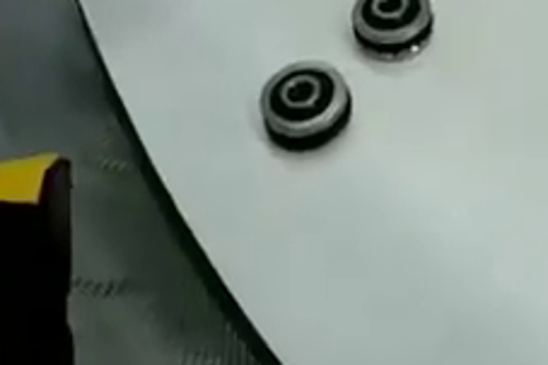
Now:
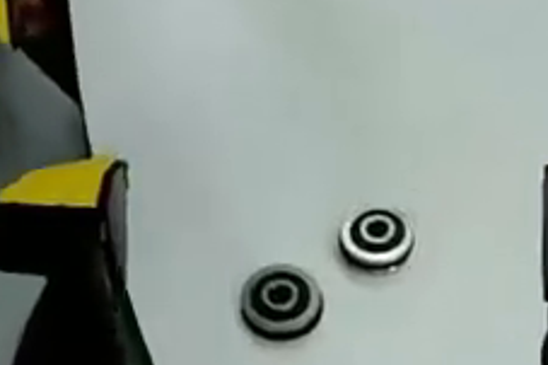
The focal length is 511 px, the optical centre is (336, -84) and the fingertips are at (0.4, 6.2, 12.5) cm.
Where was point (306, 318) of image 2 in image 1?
[333, 112]
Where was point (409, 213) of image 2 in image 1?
out of view
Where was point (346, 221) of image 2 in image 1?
[356, 5]
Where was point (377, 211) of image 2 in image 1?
out of view
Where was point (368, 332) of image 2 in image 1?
[403, 118]
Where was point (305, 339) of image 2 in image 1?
[335, 141]
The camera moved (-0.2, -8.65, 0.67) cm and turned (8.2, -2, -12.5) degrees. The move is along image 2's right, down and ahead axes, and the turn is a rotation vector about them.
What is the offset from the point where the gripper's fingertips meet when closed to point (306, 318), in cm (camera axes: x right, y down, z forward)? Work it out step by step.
In image 1: (333, 112)
Lens distortion: too large to triangulate
Depth by eye: about 20.0 cm
Right of the camera: about -1.5 cm
Down from the camera: about 20.3 cm
From the fingertips = (right, down, depth) - fingertips = (-1.5, 20.3, 20.0) - (0.4, 6.2, 12.5) = (-1.9, 14.1, 7.5) cm
If I closed now, would that point be between the fingertips? no
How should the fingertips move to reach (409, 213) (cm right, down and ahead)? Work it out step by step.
In image 1: out of view, so can't triangulate
Depth by eye: about 27.8 cm
Right of the camera: about 4.5 cm
Down from the camera: about 18.5 cm
From the fingertips = (right, down, depth) - fingertips = (4.5, 18.5, 27.8) - (0.4, 6.2, 12.5) = (4.1, 12.3, 15.3) cm
If I closed now, would that point be between the fingertips? no
